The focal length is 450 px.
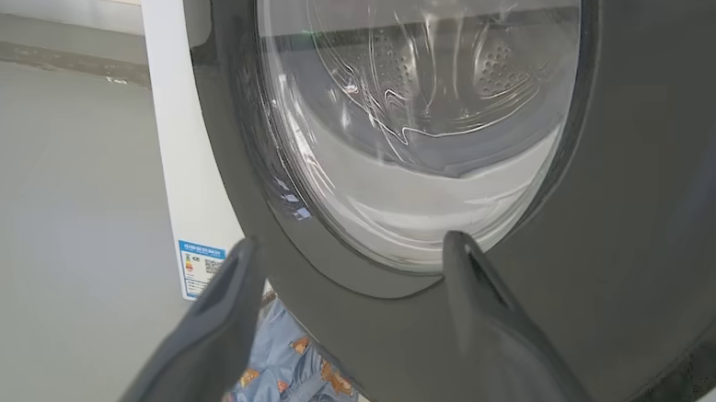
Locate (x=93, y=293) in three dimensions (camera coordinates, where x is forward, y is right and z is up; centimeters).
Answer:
(68.1, -39.0, -13.6)

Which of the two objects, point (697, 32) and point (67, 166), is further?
point (67, 166)

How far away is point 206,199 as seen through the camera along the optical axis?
560 mm

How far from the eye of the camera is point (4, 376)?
0.559 m

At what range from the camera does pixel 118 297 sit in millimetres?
682

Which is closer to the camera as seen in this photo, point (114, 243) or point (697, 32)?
point (697, 32)

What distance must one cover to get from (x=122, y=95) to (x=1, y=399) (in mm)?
898

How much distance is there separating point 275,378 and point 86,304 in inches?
14.95

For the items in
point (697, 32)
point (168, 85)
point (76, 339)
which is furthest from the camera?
point (76, 339)

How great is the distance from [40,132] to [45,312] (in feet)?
1.878

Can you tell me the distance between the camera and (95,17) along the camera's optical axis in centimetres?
138.8

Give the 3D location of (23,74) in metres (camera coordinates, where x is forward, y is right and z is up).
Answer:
(1.287, -0.972, 0.365)

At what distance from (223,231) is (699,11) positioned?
0.548 meters

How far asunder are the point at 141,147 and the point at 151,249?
0.354m

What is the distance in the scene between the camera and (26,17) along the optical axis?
142.2 cm

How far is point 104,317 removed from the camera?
652mm

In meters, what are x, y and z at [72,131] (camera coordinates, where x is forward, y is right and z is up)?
(1.050, -0.667, 0.163)

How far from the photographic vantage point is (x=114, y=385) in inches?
22.44

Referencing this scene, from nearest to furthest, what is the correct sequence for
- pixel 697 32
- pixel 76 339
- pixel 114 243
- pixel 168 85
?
pixel 697 32 < pixel 168 85 < pixel 76 339 < pixel 114 243

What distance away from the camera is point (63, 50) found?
4.134 feet

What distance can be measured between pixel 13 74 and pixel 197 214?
3.687 ft

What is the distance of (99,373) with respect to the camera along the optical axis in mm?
584

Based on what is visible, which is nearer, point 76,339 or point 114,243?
point 76,339
